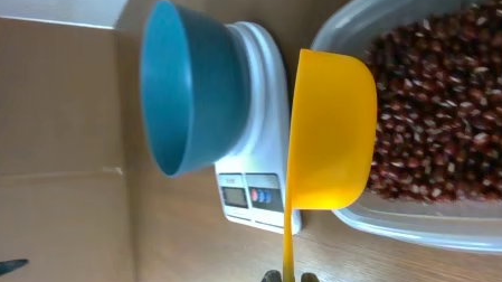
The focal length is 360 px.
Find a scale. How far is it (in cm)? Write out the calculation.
Pixel: (251, 169)
Edge pixels: (247, 224), (259, 25)
Apparent size = √((259 - 247)² + (224 - 25)²) = 199 px
True size ≈ 21.8 cm
Depth = focal length · true size / apparent size = 360 · 21.8 / 199 = 39.4 cm
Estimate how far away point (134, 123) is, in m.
0.935
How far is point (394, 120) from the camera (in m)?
0.205
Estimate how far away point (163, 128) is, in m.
0.422
